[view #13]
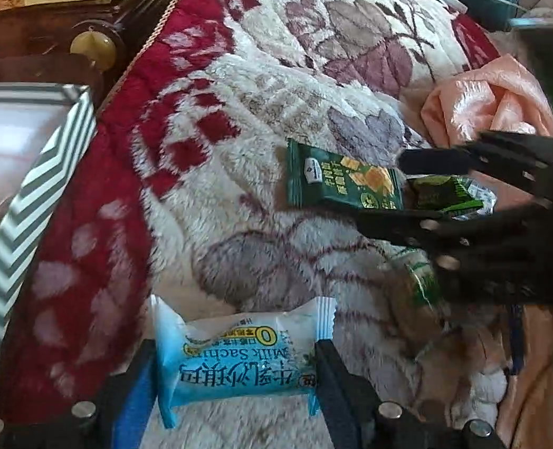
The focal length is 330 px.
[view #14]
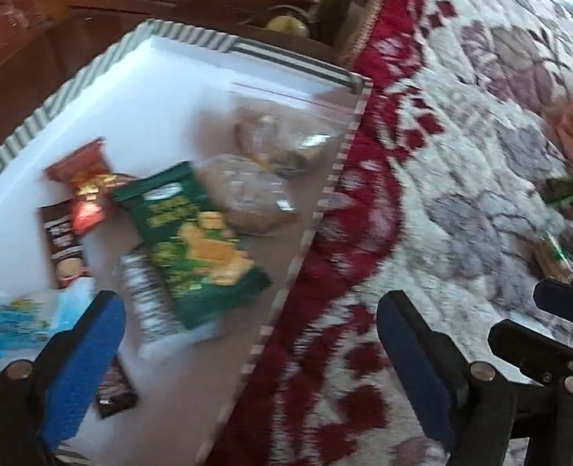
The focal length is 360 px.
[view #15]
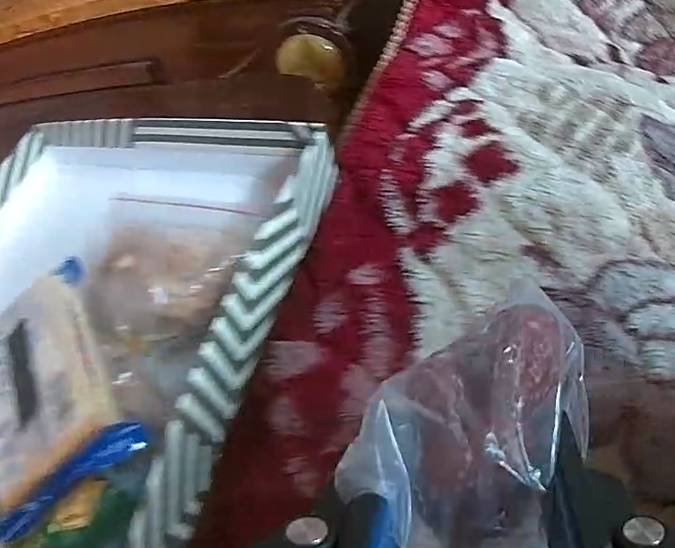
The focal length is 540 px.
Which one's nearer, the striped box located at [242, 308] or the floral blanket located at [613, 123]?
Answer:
The striped box
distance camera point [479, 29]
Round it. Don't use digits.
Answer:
Thirty-eight centimetres
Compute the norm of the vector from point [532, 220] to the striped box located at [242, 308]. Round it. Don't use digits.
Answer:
Fourteen centimetres
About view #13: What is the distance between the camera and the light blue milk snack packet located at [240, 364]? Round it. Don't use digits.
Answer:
Ten centimetres
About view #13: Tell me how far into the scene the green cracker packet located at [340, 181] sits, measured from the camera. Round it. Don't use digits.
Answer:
Twenty-one centimetres
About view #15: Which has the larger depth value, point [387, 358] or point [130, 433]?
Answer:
Point [387, 358]
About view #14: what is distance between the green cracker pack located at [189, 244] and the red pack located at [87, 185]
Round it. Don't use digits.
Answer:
Eight centimetres
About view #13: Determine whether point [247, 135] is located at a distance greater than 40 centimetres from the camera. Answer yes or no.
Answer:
No
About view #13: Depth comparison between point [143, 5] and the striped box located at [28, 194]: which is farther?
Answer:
Point [143, 5]
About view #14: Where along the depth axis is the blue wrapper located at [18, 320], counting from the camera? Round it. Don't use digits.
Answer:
Fifteen centimetres
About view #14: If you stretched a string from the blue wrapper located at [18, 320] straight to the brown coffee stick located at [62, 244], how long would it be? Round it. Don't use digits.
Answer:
Six centimetres
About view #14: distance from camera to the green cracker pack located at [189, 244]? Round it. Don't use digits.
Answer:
Nineteen centimetres
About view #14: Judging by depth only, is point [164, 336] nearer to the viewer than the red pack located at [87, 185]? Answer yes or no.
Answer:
Yes
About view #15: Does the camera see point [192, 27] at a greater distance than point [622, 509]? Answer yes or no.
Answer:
Yes
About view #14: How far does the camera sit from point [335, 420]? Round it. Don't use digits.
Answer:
Twenty centimetres
